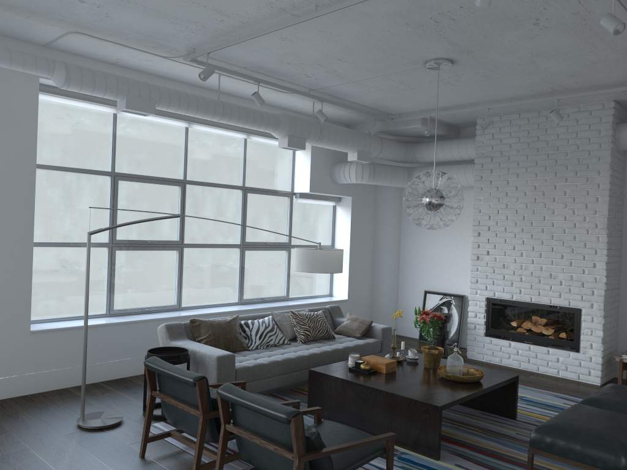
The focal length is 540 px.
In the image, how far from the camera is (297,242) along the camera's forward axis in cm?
2964

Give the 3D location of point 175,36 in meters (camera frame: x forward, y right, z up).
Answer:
(4.61, -1.17, 1.69)

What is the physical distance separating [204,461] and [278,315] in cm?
240

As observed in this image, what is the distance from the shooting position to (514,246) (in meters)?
6.85

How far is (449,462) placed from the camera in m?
3.86

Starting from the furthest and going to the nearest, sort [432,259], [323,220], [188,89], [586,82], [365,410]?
[323,220], [432,259], [188,89], [586,82], [365,410]

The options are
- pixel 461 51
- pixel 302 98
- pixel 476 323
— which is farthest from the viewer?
pixel 476 323

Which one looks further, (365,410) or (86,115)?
(86,115)

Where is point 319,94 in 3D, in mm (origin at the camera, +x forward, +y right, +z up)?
(6383, 68, 1652)

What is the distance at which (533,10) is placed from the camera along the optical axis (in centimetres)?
380

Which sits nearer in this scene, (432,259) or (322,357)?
(322,357)

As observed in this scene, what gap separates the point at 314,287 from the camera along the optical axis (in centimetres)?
3039

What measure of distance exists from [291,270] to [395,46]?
83.1 feet

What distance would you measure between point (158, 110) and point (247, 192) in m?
1.63

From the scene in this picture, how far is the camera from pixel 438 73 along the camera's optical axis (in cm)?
503

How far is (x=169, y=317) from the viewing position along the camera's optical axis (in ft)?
19.9

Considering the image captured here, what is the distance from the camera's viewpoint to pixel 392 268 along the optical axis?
28.5ft

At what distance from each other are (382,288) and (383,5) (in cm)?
549

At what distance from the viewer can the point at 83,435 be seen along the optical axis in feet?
13.5

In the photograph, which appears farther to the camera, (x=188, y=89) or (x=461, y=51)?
(x=188, y=89)

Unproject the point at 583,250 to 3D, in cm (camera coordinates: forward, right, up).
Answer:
(628, 312, -18)

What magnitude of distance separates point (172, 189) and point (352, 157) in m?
17.5

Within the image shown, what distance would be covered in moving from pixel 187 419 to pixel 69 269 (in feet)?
54.3
